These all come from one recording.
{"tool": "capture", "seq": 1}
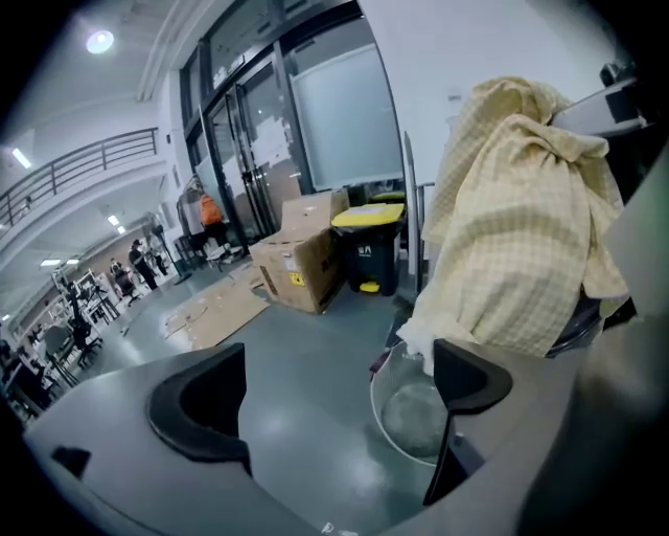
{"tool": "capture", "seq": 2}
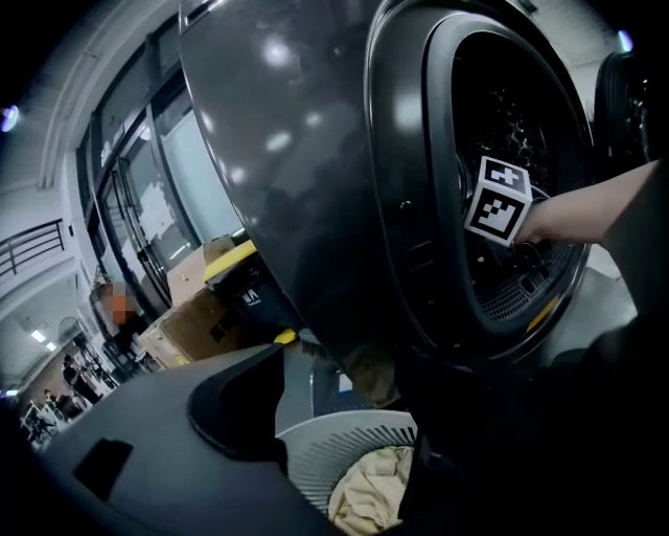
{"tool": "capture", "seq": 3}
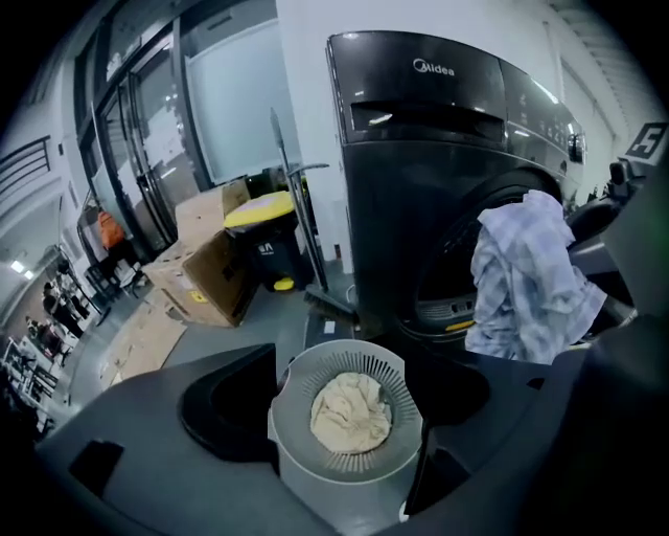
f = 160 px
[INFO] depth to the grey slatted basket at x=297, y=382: 39 cm
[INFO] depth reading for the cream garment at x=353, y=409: 39 cm
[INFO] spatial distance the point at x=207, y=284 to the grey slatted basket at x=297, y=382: 64 cm
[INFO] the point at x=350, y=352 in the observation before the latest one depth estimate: 11 cm
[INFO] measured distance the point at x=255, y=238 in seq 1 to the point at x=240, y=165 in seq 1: 110 cm
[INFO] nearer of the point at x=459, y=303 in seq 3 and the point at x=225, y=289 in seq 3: the point at x=459, y=303 in seq 3
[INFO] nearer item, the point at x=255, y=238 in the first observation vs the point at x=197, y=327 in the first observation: the point at x=197, y=327 in the first observation
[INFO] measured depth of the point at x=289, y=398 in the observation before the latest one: 50 cm
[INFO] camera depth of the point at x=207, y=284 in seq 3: 65 cm
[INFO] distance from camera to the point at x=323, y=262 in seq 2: 9 cm
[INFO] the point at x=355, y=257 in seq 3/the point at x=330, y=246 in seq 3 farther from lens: the point at x=330, y=246 in seq 3
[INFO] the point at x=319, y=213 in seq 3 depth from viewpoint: 100 cm
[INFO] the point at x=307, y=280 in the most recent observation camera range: 101 cm
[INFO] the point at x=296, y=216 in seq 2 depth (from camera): 8 cm
